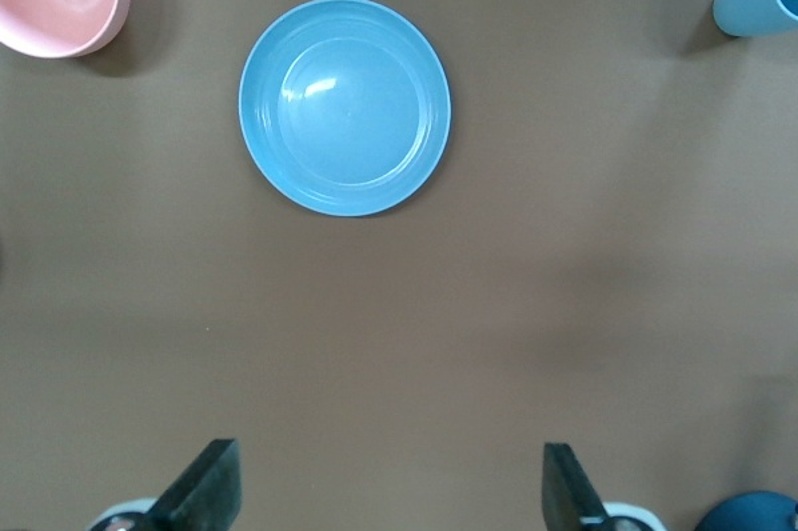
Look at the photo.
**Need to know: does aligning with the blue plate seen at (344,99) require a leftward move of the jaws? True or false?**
True

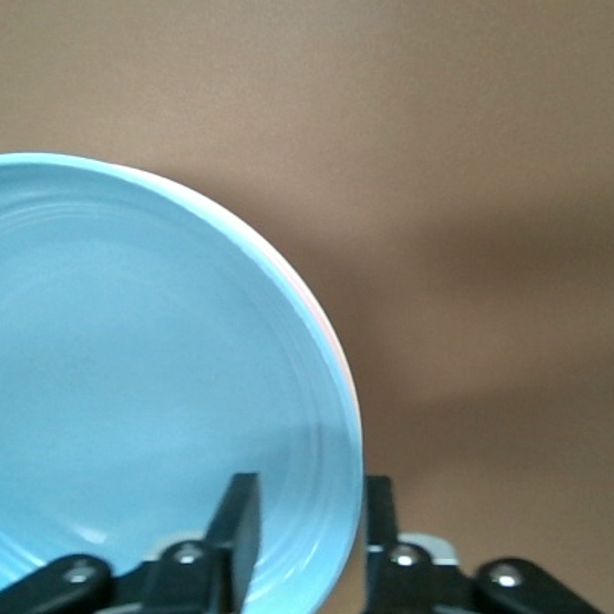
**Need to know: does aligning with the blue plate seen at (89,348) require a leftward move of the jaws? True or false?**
True

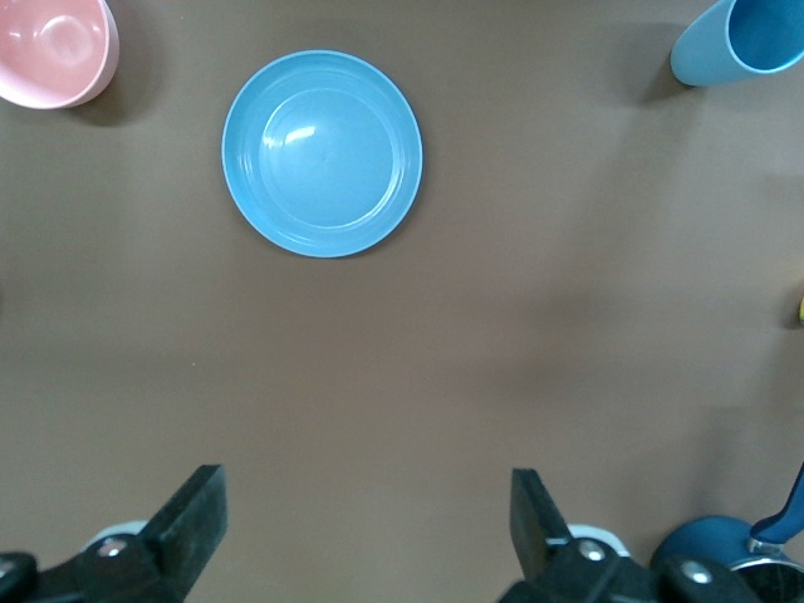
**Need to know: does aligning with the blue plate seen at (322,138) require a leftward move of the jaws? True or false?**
True

